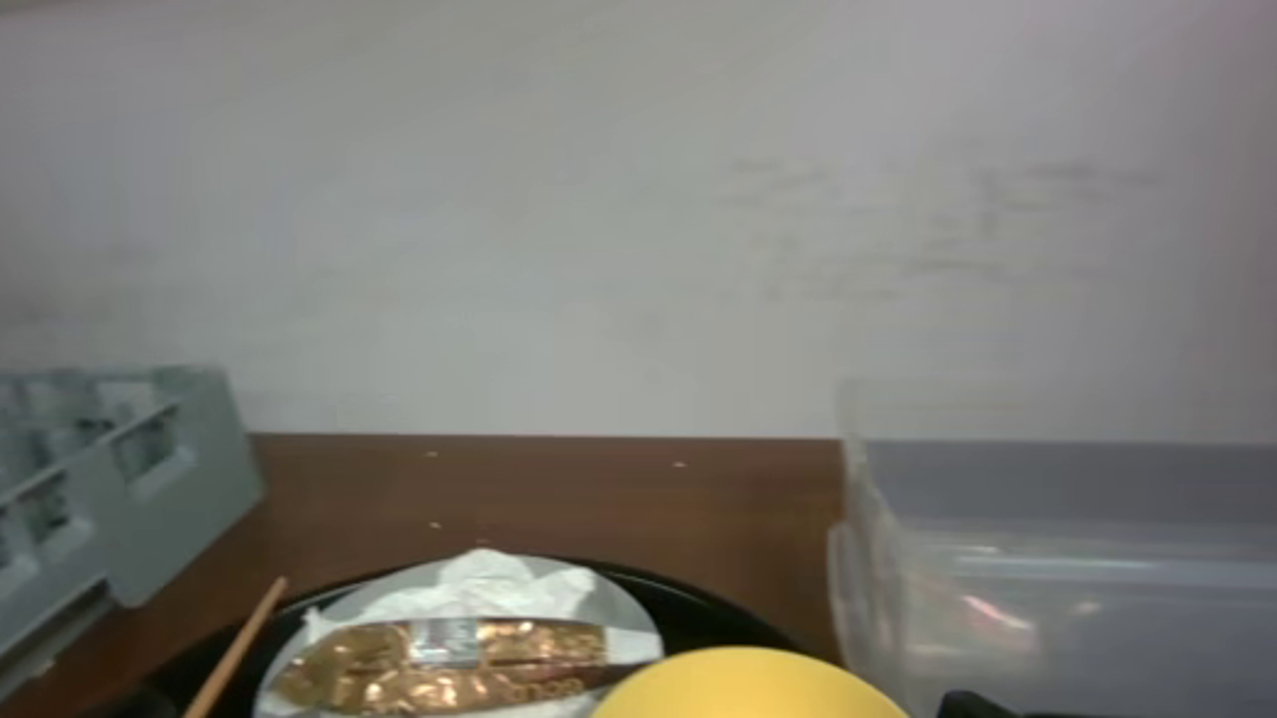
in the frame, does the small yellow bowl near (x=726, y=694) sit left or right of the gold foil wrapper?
Right.
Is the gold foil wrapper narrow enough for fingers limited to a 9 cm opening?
Yes.
